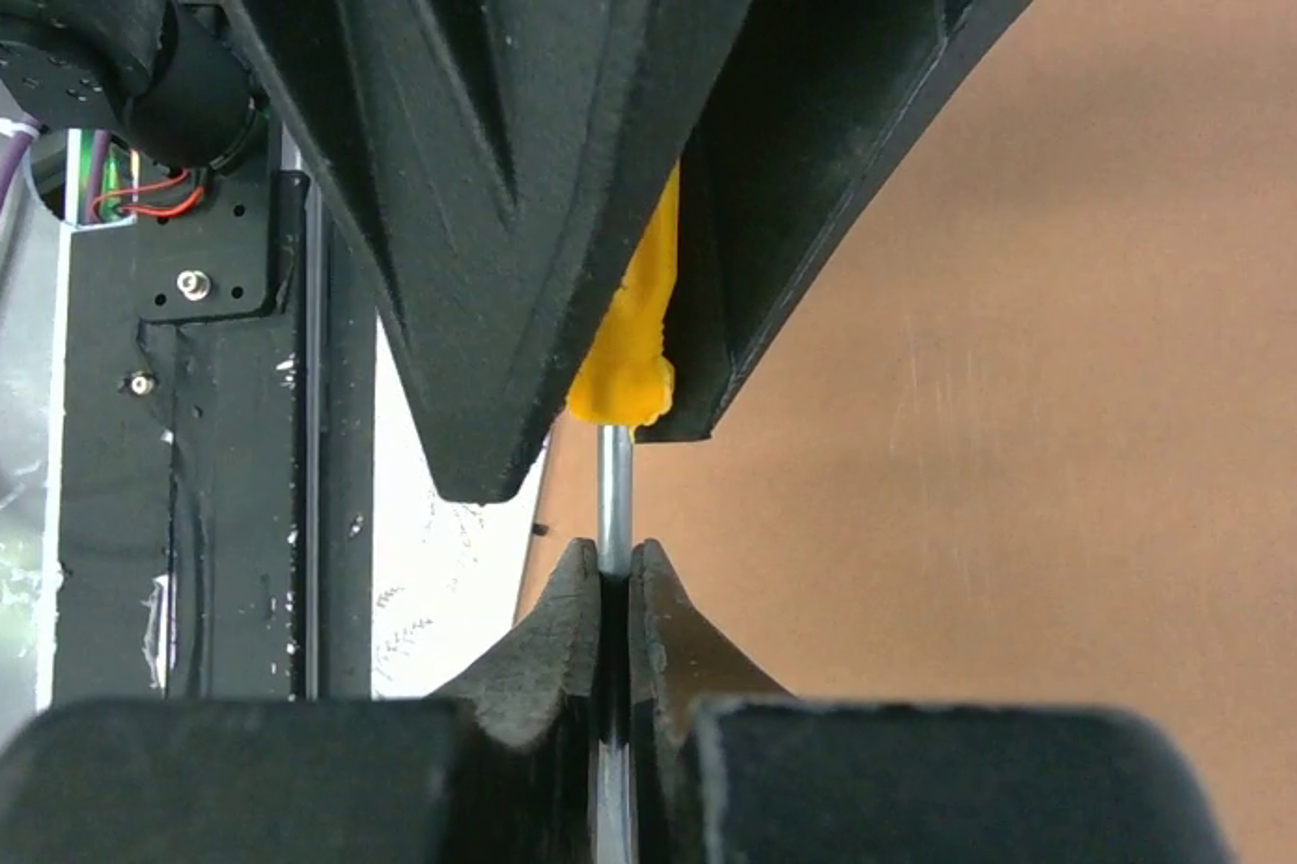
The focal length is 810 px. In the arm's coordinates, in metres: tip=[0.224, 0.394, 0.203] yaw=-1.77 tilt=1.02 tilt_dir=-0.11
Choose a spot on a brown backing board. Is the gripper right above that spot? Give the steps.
Brown backing board: pixel (1023, 499)
Spot straight below the gripper: (686, 562)
Error right in the image: about 0.130 m
Error up in the image: about 0.023 m
Image right, in the arm's axes = (cos(yaw), sin(yaw)) = (cos(-1.77), sin(-1.77)) = (-0.198, -0.980)
Image up, in the arm's axes = (-sin(yaw), cos(yaw)) = (0.980, -0.198)
Move = error right * image right + error up * image up = 0.130 * (-0.198, -0.980) + 0.023 * (0.980, -0.198) = (-0.003, -0.132) m
Goal = tip + move = (0.224, 0.394) + (-0.003, -0.132) = (0.221, 0.262) m
Distance to move = sqrt((-0.003)^2 + (-0.132)^2) = 0.132 m
Lined up (within 0.02 m)? 0.132 >= 0.02, so no
